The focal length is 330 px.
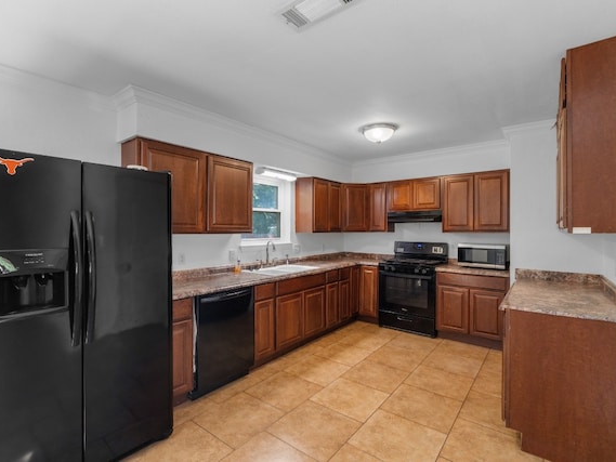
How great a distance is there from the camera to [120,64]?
7.35ft

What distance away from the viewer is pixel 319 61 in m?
2.25

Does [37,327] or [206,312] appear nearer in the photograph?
[37,327]

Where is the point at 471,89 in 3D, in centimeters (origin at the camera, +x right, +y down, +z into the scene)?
(133, -116, 274)

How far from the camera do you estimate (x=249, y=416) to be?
2482mm

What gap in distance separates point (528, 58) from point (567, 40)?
23 cm

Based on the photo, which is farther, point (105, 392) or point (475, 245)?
point (475, 245)

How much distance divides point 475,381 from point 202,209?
9.90ft

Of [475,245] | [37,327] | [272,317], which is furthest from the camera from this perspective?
[475,245]

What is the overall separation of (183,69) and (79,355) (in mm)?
1970

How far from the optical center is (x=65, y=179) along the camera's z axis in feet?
5.70

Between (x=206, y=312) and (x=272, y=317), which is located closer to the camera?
(x=206, y=312)

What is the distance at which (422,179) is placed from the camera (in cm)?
475

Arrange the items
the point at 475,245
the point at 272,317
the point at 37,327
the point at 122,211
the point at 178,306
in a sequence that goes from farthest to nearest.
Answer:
the point at 475,245 > the point at 272,317 > the point at 178,306 > the point at 122,211 > the point at 37,327

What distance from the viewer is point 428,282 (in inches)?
170

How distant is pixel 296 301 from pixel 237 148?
5.93 ft

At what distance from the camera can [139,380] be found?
2.03 metres

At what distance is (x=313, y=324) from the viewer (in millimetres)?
4020

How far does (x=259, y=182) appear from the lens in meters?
4.37

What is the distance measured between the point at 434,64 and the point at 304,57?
911 millimetres

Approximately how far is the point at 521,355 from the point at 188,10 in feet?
9.25

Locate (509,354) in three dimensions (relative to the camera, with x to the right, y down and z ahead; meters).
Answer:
(1.31, 0.80, 2.19)

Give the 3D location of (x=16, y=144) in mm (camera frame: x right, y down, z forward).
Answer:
(-2101, -624, 2295)
